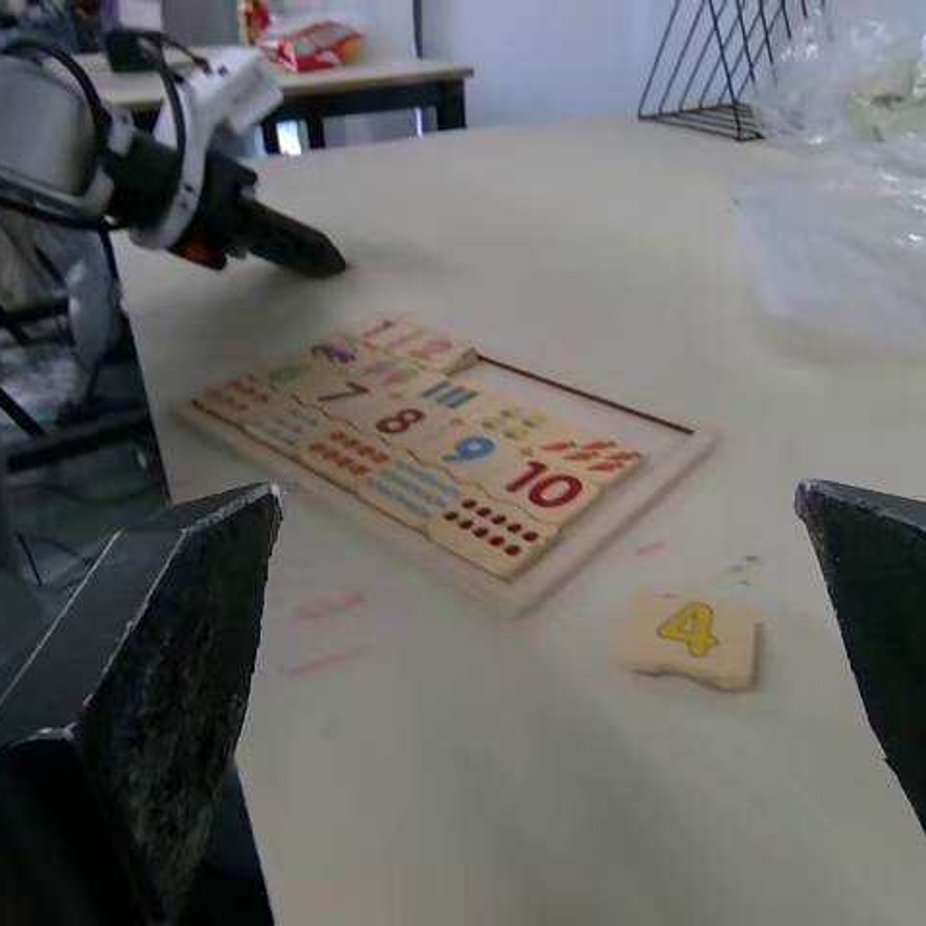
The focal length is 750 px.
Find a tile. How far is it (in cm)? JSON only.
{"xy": [676, 635], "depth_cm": 20.6}
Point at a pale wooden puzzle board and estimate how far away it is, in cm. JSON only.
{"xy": [672, 444], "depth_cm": 29.2}
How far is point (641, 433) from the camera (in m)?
0.300
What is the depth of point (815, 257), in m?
0.362
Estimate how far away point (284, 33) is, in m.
1.344
